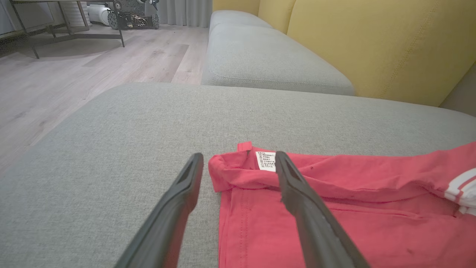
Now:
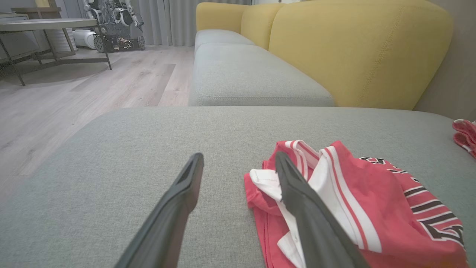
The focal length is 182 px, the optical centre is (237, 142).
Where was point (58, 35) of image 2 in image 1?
[73, 9]
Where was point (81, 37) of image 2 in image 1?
[95, 12]
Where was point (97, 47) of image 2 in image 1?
[111, 24]
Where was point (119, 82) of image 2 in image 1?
[132, 59]
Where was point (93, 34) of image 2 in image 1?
[108, 10]
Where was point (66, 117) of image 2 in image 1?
[78, 92]
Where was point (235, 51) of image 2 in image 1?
[252, 33]
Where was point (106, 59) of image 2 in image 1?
[119, 36]
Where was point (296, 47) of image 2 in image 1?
[318, 31]
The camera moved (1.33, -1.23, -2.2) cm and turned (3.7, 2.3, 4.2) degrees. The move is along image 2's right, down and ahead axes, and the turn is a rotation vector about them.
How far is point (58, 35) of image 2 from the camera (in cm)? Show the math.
Match in image 1: (73, 9)
Lens distortion: too large to triangulate
Estimated depth ~ 212.4 cm
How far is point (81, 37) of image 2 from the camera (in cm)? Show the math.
Match in image 1: (95, 12)
Lens distortion: too large to triangulate
Estimated depth ~ 253.7 cm
